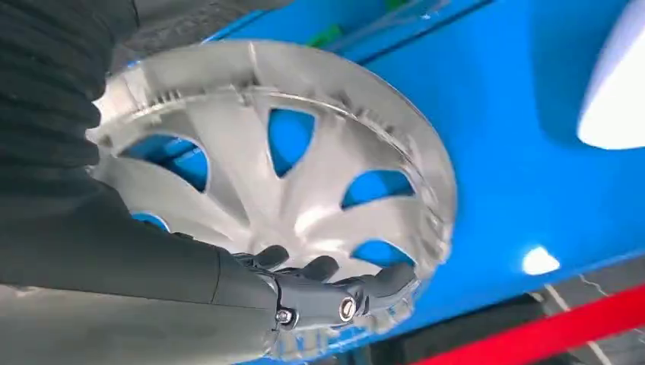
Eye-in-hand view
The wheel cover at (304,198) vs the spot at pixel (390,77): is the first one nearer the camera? No
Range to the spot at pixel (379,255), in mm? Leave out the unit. 364
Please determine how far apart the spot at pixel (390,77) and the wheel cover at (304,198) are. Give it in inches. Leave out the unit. 5
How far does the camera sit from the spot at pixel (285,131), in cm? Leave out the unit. 26
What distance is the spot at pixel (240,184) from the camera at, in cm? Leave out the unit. 27
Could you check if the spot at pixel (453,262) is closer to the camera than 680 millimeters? Yes
